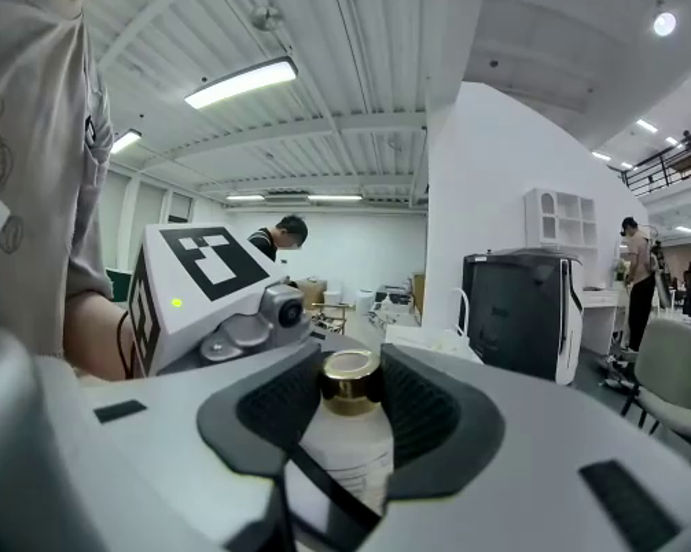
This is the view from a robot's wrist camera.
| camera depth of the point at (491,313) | 1.11 meters. |
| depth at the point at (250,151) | 2.87 meters. |
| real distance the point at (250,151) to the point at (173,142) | 1.34 meters. |
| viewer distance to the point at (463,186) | 1.39 meters. |
